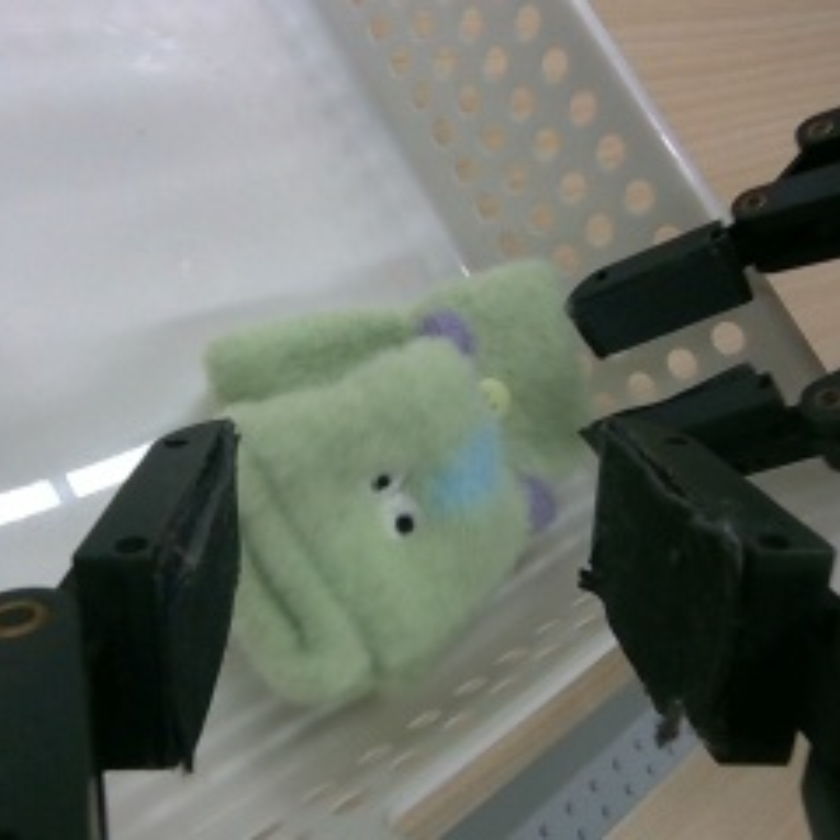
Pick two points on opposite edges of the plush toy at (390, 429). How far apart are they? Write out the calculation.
True span ≈ 8.2 cm
Endpoints: (361, 314), (445, 643)
Span in pixels = √((445 - 361)² + (643 - 314)²) = 340 px
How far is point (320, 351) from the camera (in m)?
0.19
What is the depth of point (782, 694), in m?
0.07
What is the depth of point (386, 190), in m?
0.27
